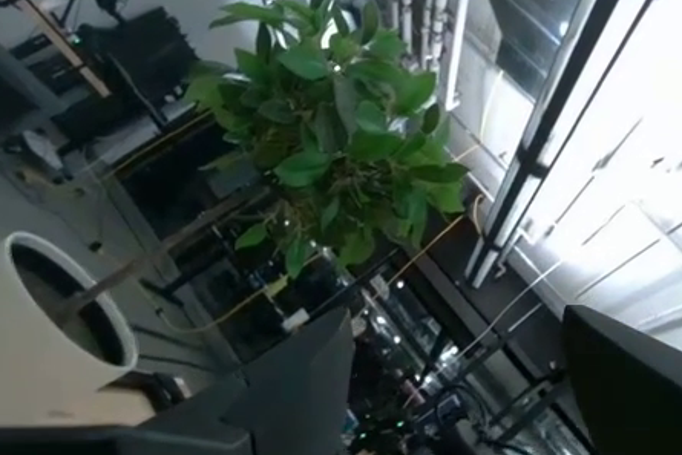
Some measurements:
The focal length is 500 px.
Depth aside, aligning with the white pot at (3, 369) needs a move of 28.1 centimetres to the left and 13.6 centimetres down.
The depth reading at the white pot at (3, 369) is 32.7 centimetres.
